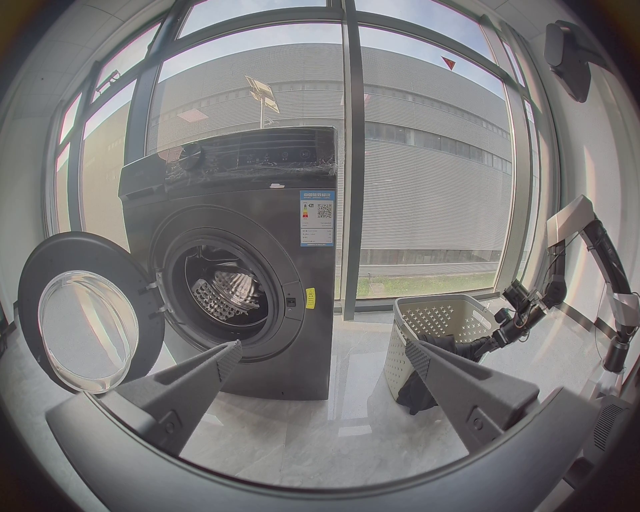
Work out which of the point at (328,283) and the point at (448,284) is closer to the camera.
The point at (328,283).

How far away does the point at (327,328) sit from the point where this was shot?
417mm.

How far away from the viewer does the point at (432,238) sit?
1032mm.

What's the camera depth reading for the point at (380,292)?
1144mm.

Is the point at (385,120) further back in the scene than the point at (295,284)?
Yep.

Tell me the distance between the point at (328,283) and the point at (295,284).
74mm.

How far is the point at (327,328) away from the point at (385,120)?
1066mm.

